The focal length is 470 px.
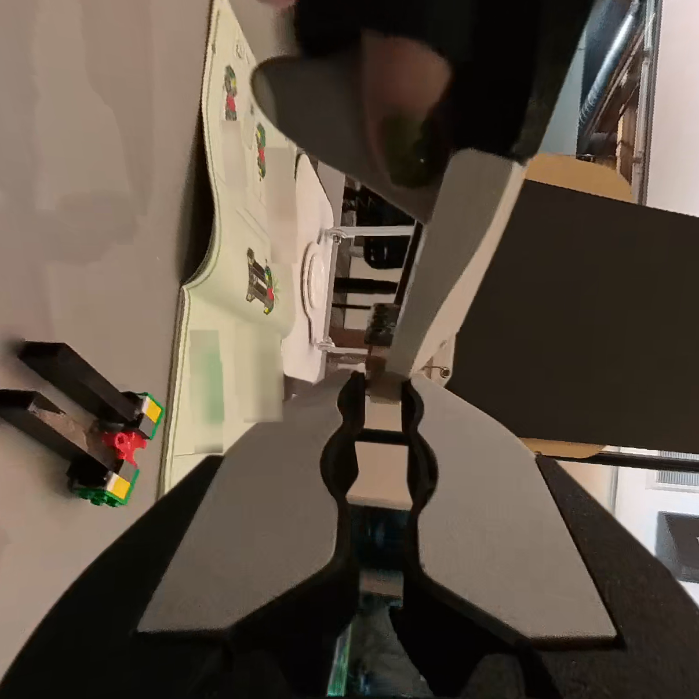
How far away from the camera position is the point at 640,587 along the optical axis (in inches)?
2.44

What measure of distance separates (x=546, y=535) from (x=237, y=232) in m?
0.30

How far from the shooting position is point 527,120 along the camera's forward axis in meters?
0.09

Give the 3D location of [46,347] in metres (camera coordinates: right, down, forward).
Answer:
(-0.112, 0.002, 0.185)

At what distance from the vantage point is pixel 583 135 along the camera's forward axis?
4.95 m

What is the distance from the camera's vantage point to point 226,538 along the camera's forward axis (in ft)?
0.24

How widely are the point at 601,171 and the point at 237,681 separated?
63.4 centimetres

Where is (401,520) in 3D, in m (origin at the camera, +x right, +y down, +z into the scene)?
(0.479, 1.536, 3.911)

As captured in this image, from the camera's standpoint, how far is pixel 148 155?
0.26 metres

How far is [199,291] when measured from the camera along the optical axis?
1.006 feet

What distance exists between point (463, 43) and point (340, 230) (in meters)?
0.50

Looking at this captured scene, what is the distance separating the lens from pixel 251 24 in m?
0.38

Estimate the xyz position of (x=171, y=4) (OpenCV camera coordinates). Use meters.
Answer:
(-0.090, -0.176, 0.281)

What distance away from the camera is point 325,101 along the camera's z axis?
0.343ft

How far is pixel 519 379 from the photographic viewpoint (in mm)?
502
